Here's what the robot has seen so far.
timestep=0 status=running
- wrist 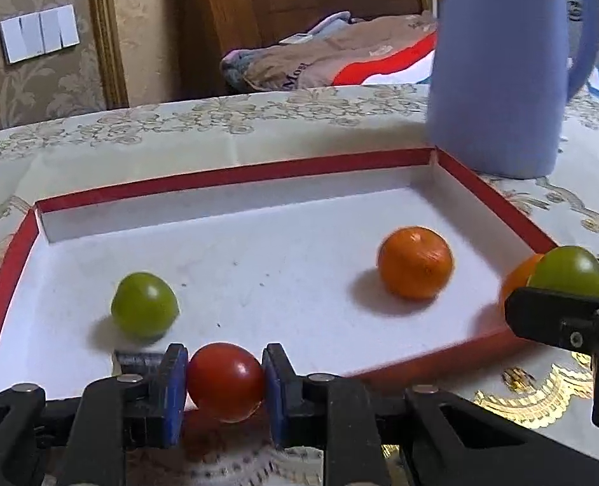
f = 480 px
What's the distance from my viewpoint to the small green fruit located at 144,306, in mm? approximately 231 millimetres
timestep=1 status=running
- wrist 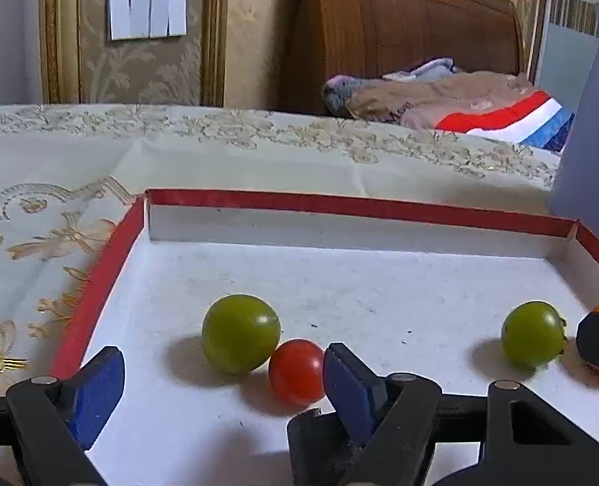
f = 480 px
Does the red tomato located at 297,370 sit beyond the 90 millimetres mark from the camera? yes
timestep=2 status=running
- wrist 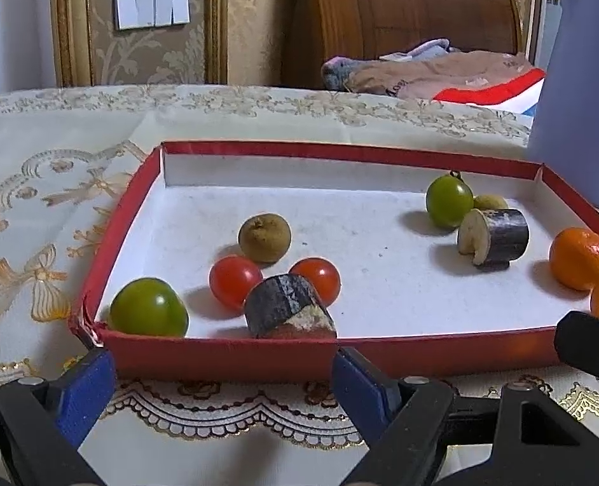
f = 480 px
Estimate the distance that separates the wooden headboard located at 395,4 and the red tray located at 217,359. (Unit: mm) approximately 1509 millimetres
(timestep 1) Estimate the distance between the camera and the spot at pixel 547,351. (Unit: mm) approximately 219 millimetres
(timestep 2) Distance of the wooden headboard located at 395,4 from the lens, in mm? approximately 1394 millimetres
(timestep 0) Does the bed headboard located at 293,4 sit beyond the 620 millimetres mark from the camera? yes
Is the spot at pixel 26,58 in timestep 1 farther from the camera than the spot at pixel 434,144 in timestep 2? yes
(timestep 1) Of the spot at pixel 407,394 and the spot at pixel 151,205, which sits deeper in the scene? the spot at pixel 151,205
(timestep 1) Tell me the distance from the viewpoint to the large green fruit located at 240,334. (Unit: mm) approximately 192 millimetres
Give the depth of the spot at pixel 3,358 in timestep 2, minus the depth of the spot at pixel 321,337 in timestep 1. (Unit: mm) -53 millimetres
